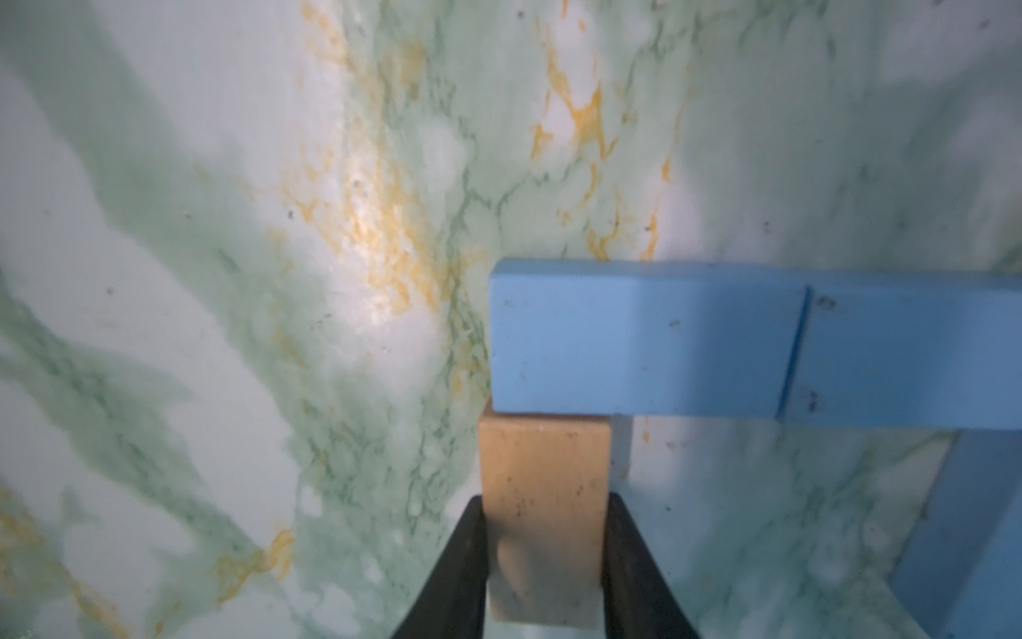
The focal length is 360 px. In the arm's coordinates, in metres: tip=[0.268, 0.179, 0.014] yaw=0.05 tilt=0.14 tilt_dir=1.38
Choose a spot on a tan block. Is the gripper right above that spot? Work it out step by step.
Tan block: pixel (545, 486)
Spot straight below the gripper: (533, 516)
Gap right in the picture ≈ 0.003 m
Gap up in the picture ≈ 0.017 m
Picture right, in the arm's axes = (cos(yaw), sin(yaw)) = (cos(0.05), sin(0.05)) = (0.999, 0.050)
Picture up, in the arm's axes = (-sin(yaw), cos(yaw)) = (-0.050, 0.999)
Move = gap right * picture right + gap up * picture up = 0.003 * (0.999, 0.050) + 0.017 * (-0.050, 0.999) = (0.002, 0.017) m
New position = tip + move = (0.268, 0.179) + (0.002, 0.017) = (0.270, 0.196) m
Distance to move = sqrt(0.002^2 + 0.017^2) = 0.017 m
Lined up (within 0.02 m)? 0.017 < 0.02, so yes
